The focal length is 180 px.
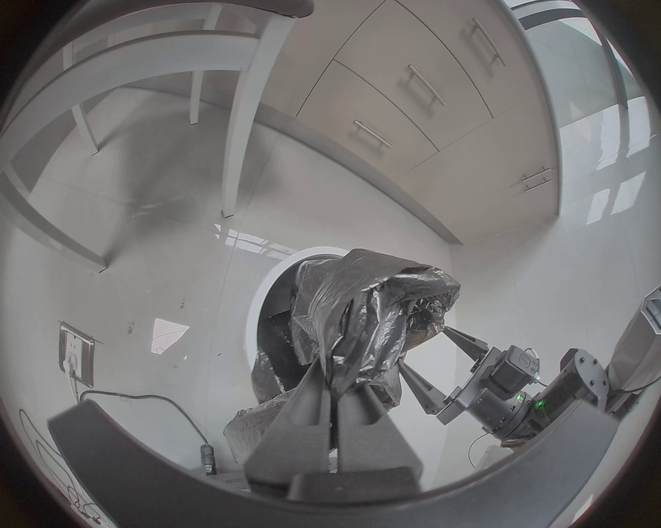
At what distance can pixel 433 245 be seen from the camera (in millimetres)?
1000

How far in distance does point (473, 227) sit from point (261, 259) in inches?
43.47

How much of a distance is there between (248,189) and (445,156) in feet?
2.202

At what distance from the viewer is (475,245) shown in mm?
969

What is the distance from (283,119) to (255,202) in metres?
0.357

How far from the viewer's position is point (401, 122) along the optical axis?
43.5 centimetres

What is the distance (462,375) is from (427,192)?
3.449 ft

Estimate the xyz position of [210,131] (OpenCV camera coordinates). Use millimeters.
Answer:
(-379, -420, 413)

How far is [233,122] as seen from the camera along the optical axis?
0.592 feet

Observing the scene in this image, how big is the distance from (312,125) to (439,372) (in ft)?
3.960

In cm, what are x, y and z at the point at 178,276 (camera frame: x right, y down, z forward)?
(-33.1, 2.8, 31.6)

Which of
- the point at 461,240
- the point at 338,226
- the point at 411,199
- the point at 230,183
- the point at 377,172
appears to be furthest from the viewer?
the point at 461,240

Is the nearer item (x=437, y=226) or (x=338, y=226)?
(x=338, y=226)

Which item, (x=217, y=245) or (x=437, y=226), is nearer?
(x=217, y=245)

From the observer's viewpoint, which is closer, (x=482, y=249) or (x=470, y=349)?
(x=470, y=349)

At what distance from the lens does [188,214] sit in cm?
35.1

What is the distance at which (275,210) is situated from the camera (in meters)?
0.486

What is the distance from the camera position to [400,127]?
45.3 cm

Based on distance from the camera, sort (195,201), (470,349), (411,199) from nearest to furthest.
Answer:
(470,349)
(195,201)
(411,199)

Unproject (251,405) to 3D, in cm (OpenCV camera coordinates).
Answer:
(-18.2, 32.9, 32.4)

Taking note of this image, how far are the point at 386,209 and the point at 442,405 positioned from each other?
0.789m

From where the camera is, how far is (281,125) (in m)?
0.543

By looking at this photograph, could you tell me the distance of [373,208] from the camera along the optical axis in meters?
0.735
